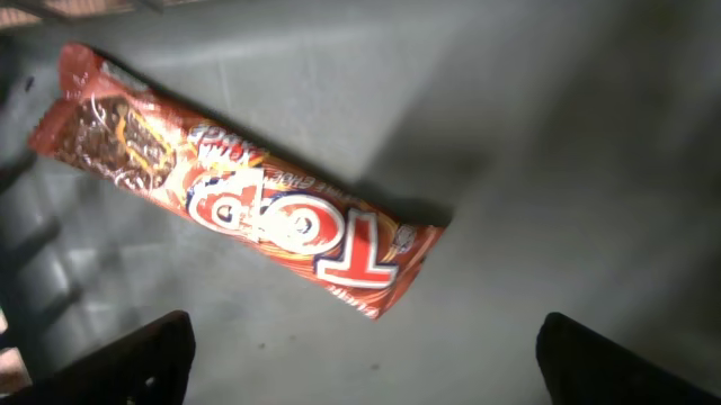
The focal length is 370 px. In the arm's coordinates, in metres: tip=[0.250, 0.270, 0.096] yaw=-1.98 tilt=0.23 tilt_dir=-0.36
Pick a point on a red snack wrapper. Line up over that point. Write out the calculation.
Red snack wrapper: at (114, 129)
Where the gripper would land: (362, 256)
Gap right in the image ≈ -0.105 m
Gap up in the image ≈ 0.048 m
Image right, in the arm's axes = (cos(yaw), sin(yaw)) = (cos(-1.98), sin(-1.98)) = (-0.398, -0.917)
Image up, in the arm's axes = (-sin(yaw), cos(yaw)) = (0.917, -0.398)
Move = gap right × image right + gap up × image up = -0.105 × (-0.398, -0.917) + 0.048 × (0.917, -0.398) = (0.086, 0.077) m
Goal = tip + move = (0.250, 0.270) + (0.086, 0.077) = (0.336, 0.347) m
Distance to move = √(0.086² + 0.077²) = 0.115 m
Lined up already (within 0.02 m)? 0.115 ≥ 0.02, so no
